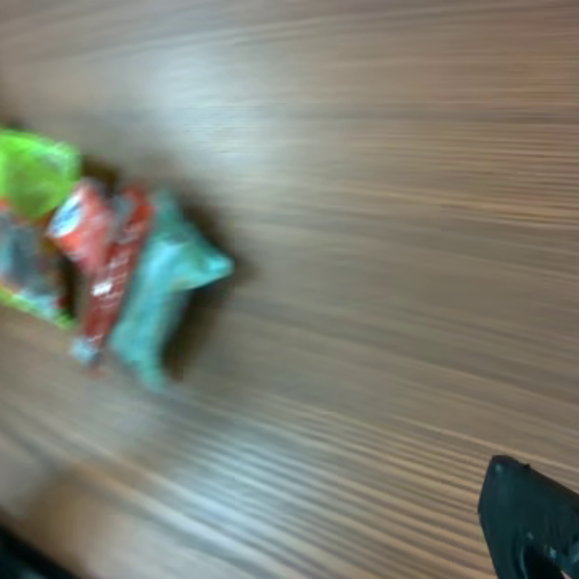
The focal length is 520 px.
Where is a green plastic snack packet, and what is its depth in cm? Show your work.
Location: (26, 168)
Opposite edges: (24, 132), (24, 309)
Apparent span = 309 - 132 = 177 px
True span ~ 15.0 cm
Depth = focal length * true span / apparent span = 520 * 15.0 / 177 = 44.1 cm
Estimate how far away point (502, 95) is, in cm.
27.0
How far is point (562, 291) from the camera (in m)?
0.262
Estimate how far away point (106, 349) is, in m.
0.433
